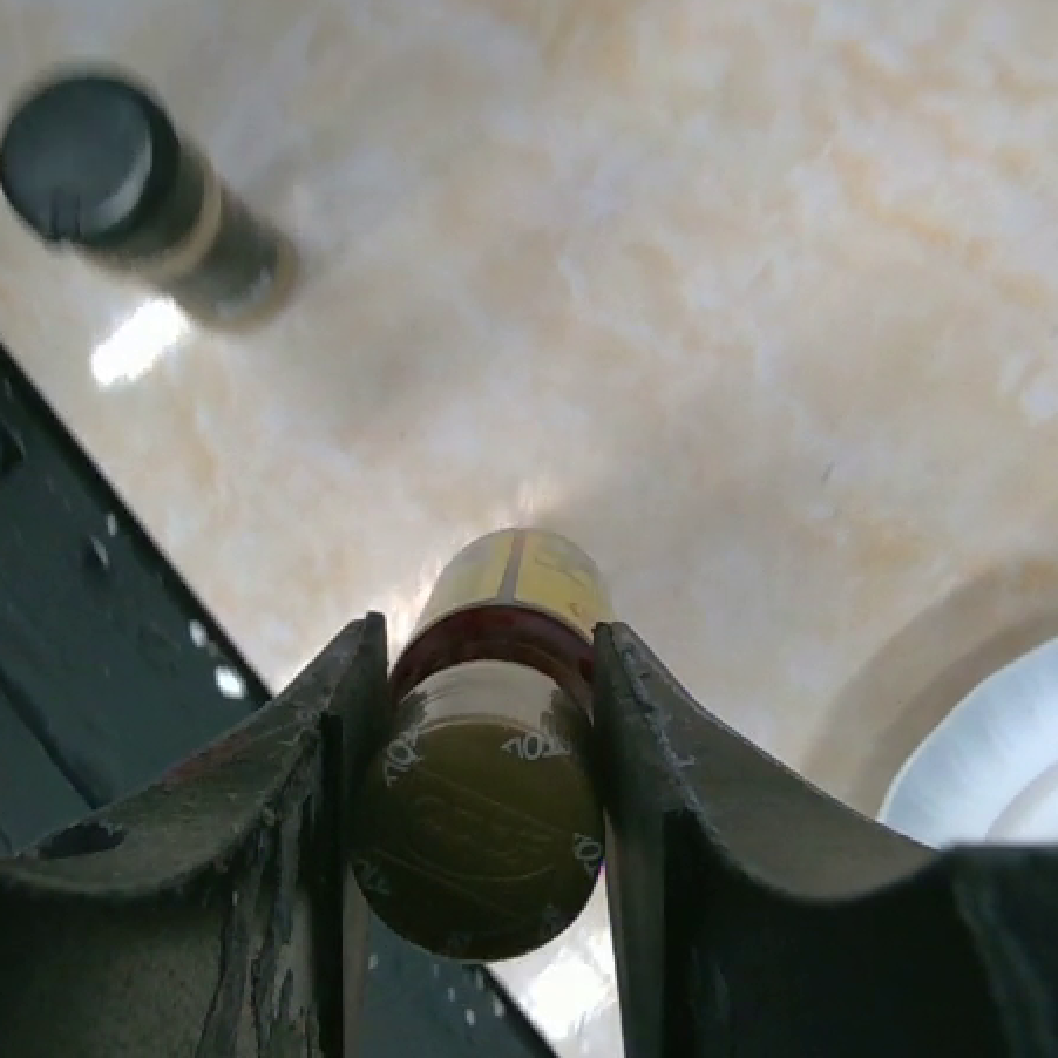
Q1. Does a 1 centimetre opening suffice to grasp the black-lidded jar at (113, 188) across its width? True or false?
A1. False

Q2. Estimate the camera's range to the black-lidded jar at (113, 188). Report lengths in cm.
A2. 22.1 centimetres

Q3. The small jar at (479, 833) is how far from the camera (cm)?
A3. 10.1 centimetres

